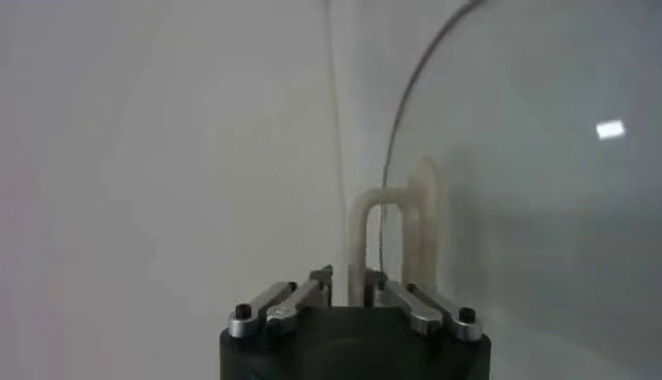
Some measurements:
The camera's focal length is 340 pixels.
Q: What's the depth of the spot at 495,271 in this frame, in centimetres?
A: 19.0 cm, roughly.
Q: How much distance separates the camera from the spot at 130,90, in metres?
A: 0.507 m.
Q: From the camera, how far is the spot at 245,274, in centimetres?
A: Approximately 52.4 cm.
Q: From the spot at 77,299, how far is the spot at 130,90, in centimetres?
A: Roughly 31.8 cm in a straight line.
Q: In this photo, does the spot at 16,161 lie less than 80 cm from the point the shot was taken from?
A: Yep.
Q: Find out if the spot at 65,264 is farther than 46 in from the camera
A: Nope.
